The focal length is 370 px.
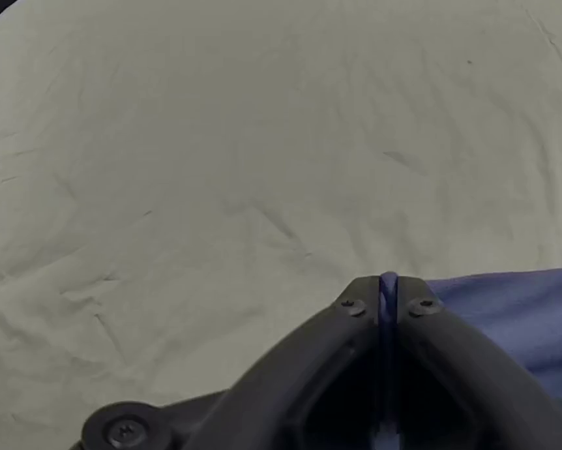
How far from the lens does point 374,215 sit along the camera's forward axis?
0.739 ft

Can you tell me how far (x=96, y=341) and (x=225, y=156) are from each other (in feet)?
0.506

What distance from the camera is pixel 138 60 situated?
367mm

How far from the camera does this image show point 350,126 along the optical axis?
270 mm

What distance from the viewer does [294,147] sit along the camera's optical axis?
10.46 inches

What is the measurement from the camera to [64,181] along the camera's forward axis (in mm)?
278

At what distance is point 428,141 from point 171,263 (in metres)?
0.196

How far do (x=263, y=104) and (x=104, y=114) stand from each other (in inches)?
6.11

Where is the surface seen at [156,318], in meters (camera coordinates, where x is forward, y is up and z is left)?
(0.210, -0.056, 0.073)

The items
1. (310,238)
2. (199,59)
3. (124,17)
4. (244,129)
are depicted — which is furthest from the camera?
(124,17)

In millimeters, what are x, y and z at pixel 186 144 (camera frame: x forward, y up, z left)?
(283, 58, 75)

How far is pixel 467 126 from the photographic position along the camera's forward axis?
252 millimetres

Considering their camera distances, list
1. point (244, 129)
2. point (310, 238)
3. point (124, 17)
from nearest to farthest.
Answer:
point (310, 238) → point (244, 129) → point (124, 17)

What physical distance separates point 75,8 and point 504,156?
65.5 cm

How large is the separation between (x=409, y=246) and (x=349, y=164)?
7.4 cm

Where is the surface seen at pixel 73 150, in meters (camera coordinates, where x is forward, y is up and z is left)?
(0.298, 0.051, 0.185)

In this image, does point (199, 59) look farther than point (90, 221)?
Yes

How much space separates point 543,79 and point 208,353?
0.358m

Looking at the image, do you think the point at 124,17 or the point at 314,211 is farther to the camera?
the point at 124,17

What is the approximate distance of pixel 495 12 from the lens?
34.7 centimetres

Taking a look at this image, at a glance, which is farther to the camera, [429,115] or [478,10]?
[478,10]

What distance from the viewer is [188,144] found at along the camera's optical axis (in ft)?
0.927

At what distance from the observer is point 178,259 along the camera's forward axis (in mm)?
229
